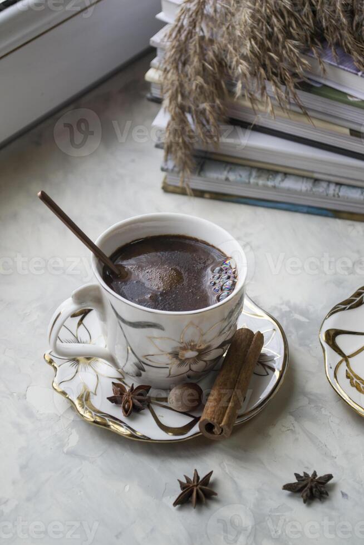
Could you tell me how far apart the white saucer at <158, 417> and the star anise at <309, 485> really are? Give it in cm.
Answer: approximately 9.4 cm
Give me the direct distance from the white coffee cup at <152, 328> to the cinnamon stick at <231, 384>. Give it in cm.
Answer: approximately 6.4 cm
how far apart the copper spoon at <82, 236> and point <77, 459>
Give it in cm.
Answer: approximately 12.9 cm
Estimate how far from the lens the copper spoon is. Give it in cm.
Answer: approximately 51.1 cm
